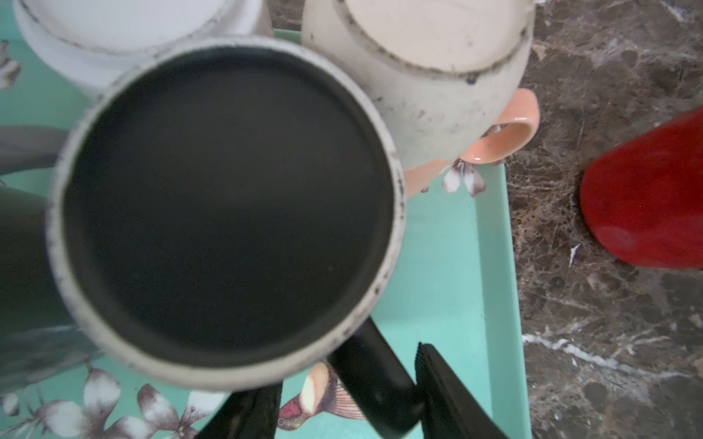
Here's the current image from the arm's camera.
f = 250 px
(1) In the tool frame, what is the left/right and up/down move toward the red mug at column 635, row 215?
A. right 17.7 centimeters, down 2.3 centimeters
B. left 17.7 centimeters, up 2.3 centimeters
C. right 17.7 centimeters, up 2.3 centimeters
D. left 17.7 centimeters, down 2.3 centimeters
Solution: C
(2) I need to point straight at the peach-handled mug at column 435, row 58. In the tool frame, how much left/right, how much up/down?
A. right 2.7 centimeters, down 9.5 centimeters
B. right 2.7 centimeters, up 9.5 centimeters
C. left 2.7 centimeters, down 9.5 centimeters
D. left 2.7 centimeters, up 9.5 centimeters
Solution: B
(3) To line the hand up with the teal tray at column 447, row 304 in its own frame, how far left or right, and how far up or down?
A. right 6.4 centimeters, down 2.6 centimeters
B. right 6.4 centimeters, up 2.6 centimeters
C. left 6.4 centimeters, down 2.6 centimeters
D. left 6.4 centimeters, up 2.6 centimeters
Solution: A
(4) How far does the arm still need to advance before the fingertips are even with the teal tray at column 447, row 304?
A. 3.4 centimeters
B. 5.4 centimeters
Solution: B
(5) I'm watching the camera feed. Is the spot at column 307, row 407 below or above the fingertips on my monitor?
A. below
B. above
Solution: A
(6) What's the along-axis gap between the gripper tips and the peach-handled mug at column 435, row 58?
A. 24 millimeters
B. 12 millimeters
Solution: A
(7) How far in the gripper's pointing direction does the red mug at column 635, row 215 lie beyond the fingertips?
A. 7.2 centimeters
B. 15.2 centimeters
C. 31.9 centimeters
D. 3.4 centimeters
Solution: A
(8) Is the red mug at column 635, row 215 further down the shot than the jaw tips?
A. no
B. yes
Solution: A
